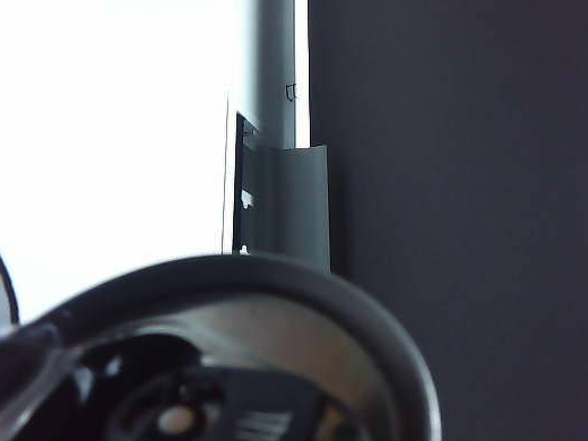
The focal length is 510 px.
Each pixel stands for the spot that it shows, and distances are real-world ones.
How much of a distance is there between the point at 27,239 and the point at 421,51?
16.53 inches

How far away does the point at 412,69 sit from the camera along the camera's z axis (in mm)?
520

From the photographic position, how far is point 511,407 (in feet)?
1.31

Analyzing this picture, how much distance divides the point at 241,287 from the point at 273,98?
49.4 cm

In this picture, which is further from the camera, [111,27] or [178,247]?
[178,247]

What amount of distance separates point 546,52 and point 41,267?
450mm

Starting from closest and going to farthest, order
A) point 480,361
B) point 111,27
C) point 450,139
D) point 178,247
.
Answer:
point 111,27
point 178,247
point 480,361
point 450,139

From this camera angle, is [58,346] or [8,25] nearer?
[58,346]

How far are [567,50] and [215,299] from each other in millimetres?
496

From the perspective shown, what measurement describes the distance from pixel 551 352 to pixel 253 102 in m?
0.33

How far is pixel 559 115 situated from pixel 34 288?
0.43m

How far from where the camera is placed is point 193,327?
67 mm

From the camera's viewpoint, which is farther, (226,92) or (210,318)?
(226,92)

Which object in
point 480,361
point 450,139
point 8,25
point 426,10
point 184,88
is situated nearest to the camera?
point 8,25

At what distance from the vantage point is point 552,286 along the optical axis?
0.41m

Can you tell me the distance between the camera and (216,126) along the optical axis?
41.9 cm

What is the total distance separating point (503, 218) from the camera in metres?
0.44

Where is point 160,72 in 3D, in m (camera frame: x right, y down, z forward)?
(-0.093, -0.102, 0.355)

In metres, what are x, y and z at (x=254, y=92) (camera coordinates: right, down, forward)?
(-0.038, -0.126, 0.500)

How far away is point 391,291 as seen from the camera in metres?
0.47

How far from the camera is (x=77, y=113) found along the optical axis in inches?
10.92

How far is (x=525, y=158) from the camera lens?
0.45m

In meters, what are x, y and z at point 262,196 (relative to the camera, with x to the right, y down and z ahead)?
(-0.029, -0.023, 0.484)
